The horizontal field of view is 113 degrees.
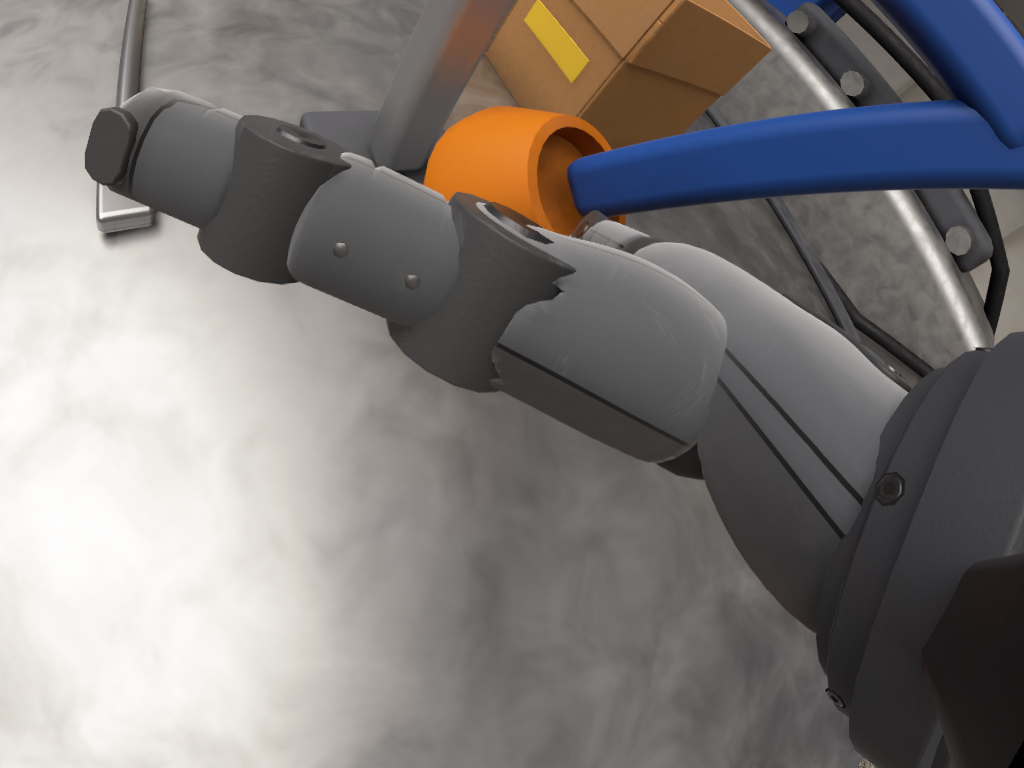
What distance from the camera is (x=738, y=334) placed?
78mm

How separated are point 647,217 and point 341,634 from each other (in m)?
0.435

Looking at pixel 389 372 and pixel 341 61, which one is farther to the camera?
pixel 341 61

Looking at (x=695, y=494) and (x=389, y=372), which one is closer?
(x=389, y=372)

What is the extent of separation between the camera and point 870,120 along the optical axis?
0.411ft

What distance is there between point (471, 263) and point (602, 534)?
0.275 metres

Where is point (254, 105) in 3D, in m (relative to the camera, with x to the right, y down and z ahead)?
(-0.189, -0.205, 0.310)

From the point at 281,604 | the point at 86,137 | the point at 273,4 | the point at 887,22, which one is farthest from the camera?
the point at 887,22

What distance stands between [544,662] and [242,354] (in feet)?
0.770

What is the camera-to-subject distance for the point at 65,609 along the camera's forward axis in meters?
0.158

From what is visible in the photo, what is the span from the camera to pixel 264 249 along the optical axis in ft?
0.199

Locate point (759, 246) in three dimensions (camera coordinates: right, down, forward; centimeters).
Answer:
(30.8, -17.1, 57.9)

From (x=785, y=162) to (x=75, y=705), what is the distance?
1.209 feet

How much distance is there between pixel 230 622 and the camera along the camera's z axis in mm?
197

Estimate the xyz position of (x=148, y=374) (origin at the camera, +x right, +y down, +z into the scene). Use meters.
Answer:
(-0.185, -0.005, 0.219)

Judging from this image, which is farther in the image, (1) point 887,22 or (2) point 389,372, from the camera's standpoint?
(1) point 887,22

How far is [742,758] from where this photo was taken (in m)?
0.290

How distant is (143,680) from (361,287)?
22.9cm

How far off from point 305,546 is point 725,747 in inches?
12.57

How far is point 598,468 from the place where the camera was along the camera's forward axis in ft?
1.079

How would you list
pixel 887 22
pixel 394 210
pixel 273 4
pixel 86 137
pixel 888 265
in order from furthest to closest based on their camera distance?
pixel 887 22 → pixel 888 265 → pixel 273 4 → pixel 86 137 → pixel 394 210

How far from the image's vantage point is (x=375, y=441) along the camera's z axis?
0.875 feet

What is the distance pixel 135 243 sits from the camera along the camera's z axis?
0.236m
